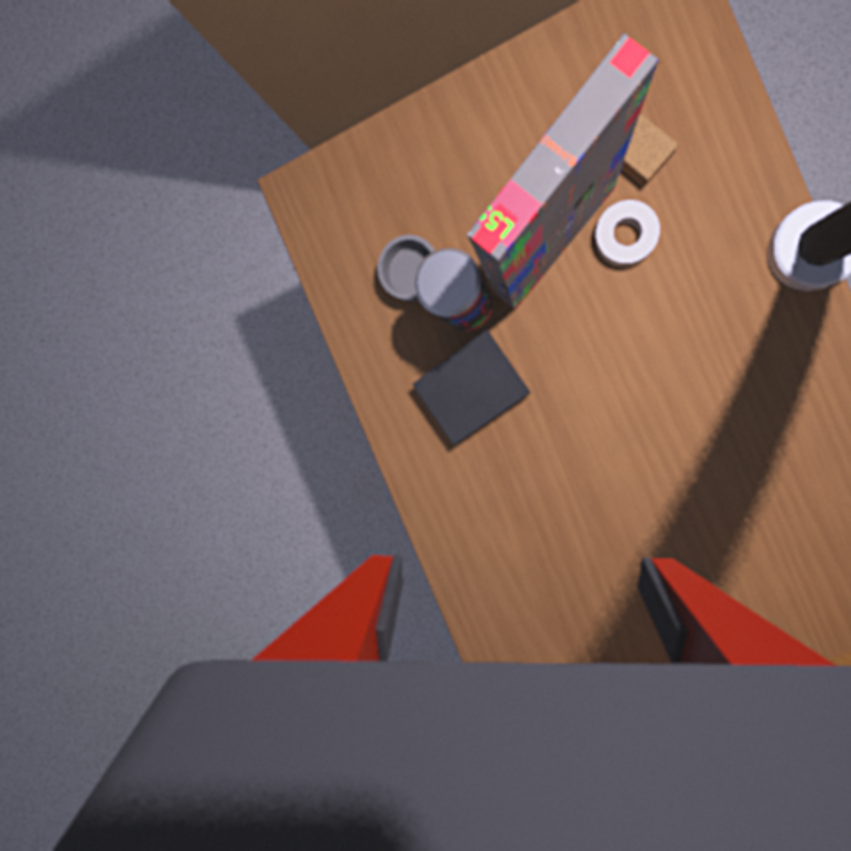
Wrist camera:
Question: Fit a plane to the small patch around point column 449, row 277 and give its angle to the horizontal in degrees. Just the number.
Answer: 0

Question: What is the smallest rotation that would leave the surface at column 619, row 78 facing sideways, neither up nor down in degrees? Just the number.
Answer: 90

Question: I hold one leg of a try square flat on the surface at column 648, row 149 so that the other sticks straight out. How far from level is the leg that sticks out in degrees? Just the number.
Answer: 90

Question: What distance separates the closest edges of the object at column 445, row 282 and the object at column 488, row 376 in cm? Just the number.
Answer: 1.2

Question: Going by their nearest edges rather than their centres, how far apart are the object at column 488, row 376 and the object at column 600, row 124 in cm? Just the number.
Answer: 3.9

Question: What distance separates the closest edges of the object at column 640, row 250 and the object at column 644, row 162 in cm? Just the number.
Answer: 2.3

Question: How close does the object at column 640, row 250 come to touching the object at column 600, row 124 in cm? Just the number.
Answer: 1.1

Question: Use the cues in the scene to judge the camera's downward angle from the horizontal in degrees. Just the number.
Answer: 76

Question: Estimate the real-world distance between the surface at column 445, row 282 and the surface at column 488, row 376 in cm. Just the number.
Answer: 13.3

